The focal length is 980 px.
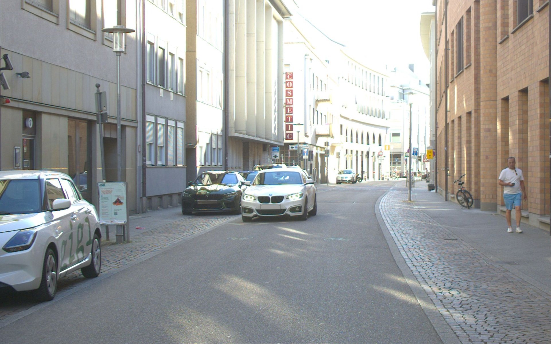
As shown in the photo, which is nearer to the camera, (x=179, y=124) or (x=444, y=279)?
(x=444, y=279)

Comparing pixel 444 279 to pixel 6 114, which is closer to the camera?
pixel 444 279

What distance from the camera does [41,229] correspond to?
1087 cm

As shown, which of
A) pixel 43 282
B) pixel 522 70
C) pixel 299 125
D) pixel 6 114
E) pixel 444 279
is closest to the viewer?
pixel 43 282

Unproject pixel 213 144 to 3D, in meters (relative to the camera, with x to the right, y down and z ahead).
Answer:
(-2.59, -1.03, 42.18)

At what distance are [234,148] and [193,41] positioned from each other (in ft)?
34.1

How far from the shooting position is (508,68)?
29189 millimetres

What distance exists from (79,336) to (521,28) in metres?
20.9

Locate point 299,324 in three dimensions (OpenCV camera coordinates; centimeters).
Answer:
(24, 144, 916)

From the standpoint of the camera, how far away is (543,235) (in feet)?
67.8

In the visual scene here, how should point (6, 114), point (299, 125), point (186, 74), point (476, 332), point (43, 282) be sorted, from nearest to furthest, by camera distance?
point (476, 332), point (43, 282), point (6, 114), point (186, 74), point (299, 125)

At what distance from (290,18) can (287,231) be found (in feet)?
156

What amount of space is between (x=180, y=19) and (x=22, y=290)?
26.2 metres

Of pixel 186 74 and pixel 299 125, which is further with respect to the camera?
pixel 299 125

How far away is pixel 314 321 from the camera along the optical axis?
30.9 feet

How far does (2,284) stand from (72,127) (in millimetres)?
13734

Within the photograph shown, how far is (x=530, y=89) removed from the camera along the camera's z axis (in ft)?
85.4

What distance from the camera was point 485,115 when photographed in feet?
112

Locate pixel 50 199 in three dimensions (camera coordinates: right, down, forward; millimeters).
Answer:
(-2635, 368, 11609)

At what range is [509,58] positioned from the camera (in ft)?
95.6

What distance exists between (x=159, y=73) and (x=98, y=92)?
24.1 ft

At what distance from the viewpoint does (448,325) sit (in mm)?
9261

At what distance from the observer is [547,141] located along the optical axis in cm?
2327
